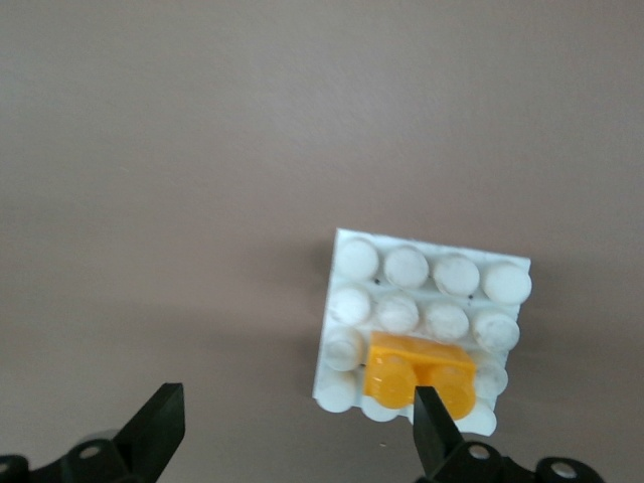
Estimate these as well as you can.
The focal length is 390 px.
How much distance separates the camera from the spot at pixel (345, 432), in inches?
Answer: 11.7
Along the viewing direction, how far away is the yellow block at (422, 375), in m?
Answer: 0.226
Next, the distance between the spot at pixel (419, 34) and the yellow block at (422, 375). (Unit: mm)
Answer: 206
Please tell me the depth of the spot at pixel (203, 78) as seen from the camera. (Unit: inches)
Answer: 10.3
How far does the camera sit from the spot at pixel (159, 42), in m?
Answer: 0.260
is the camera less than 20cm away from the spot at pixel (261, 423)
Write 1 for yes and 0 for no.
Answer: 0
